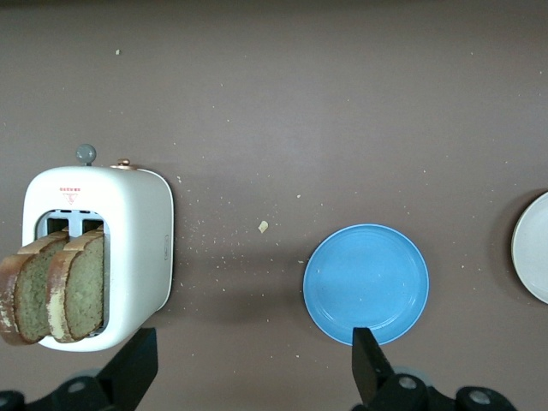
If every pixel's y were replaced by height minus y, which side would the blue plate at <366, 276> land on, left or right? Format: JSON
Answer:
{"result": "right"}
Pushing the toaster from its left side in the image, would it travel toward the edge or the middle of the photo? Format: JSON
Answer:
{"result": "the middle"}
